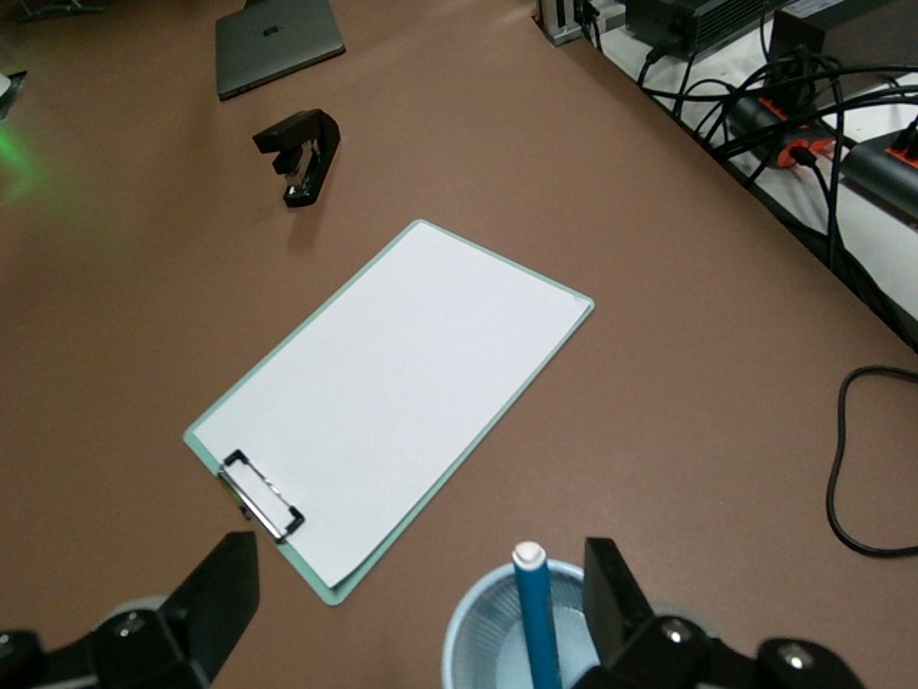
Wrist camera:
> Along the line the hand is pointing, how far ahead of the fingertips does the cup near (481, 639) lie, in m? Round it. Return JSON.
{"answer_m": 0.11}
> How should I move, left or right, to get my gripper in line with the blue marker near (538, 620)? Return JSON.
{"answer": "right"}
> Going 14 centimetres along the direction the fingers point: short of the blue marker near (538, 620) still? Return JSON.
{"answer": false}
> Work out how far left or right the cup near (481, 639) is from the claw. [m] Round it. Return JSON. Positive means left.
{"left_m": -0.02}
